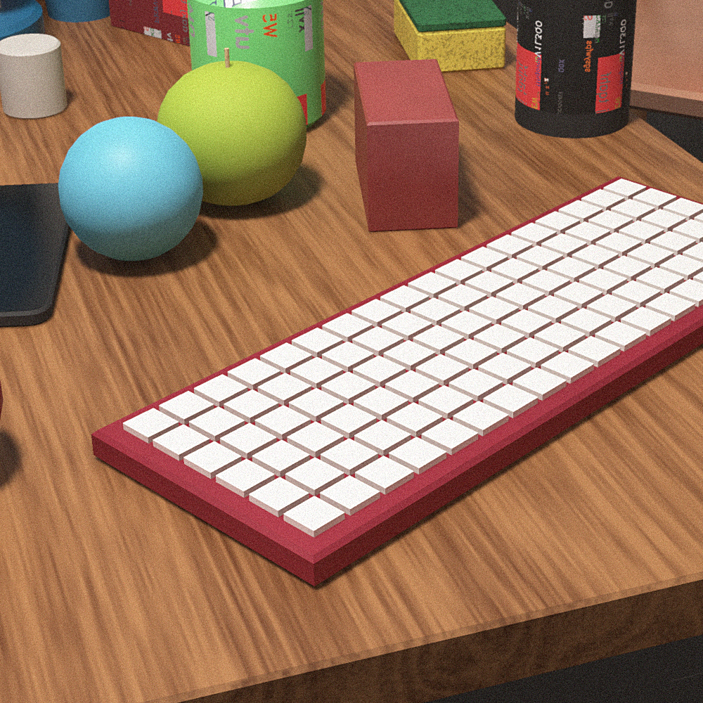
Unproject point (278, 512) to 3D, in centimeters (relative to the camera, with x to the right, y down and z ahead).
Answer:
(-2.7, 6.0, 61.2)

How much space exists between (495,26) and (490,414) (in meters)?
0.466

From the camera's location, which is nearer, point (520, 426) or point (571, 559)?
point (571, 559)

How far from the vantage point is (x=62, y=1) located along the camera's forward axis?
1183mm

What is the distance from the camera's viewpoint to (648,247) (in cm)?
80.2

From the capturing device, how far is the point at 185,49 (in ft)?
3.714

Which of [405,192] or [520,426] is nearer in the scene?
[520,426]

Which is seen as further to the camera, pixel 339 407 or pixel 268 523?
pixel 339 407

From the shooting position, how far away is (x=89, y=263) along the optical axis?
83.9 cm

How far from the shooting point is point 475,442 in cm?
65.6

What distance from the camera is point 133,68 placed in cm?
110.0

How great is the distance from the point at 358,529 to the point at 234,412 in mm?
96

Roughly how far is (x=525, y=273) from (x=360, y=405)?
14.3cm

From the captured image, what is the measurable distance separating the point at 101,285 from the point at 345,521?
10.19 inches

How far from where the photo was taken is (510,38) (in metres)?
1.139

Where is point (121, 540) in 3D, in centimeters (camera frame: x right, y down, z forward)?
(-8.7, 7.2, 62.6)

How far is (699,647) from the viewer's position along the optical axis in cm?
165.5
